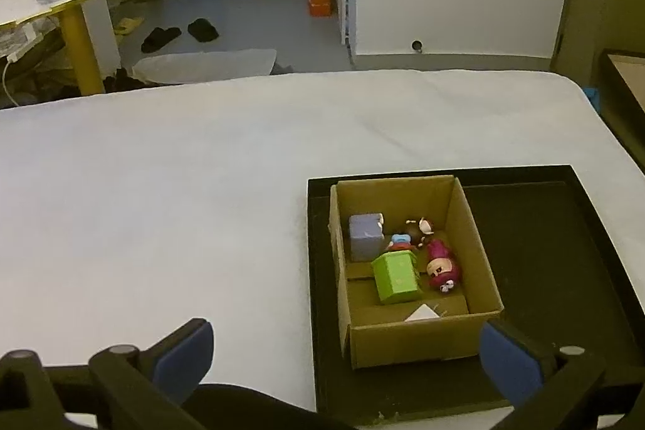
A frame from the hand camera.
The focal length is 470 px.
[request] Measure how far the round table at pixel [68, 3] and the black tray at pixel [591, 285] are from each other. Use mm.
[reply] About 1096 millimetres
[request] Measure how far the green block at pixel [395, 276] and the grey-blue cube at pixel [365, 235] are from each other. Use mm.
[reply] About 67 millimetres
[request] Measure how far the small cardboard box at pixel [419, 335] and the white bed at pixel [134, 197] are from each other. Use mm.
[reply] About 503 millimetres
